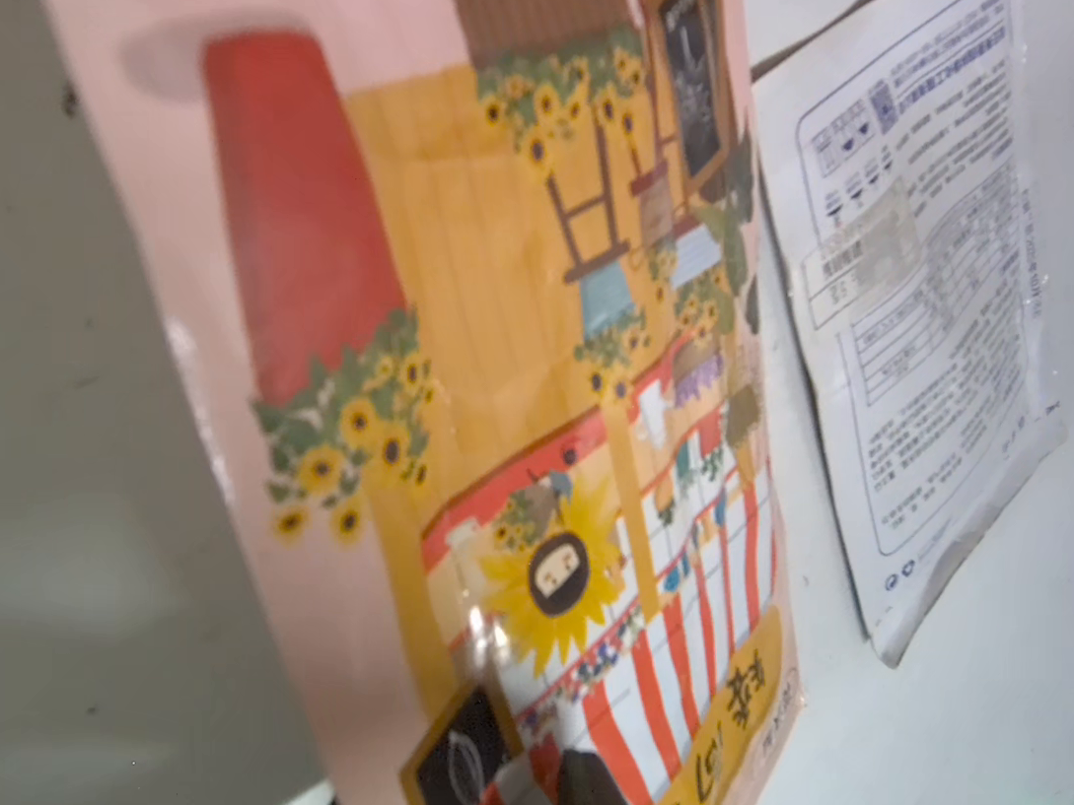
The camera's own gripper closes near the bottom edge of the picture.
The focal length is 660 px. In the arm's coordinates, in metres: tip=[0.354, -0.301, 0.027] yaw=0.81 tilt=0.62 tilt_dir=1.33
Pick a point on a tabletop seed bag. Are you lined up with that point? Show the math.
Tabletop seed bag: pixel (405, 42)
Going straight down, the gripper lands at: (483, 786)
Gap right in the image ≈ -0.013 m
Gap up in the image ≈ 0.089 m
Image right, in the arm's axes = (cos(yaw), sin(yaw)) = (cos(0.81), sin(0.81)) = (0.689, 0.724)
Image up, in the arm's axes = (-sin(yaw), cos(yaw)) = (-0.724, 0.689)
Move = gap right · image right + gap up · image up = -0.013 · (0.689, 0.724) + 0.089 · (-0.724, 0.689) = (-0.073, 0.052) m
Target = tip + move = (0.354, -0.301) + (-0.073, 0.052) = (0.281, -0.249) m
Distance to move = √((-0.073)² + 0.052²) = 0.090 m
Lined up (within 0.02 m)? 0.090 ≥ 0.02, so no
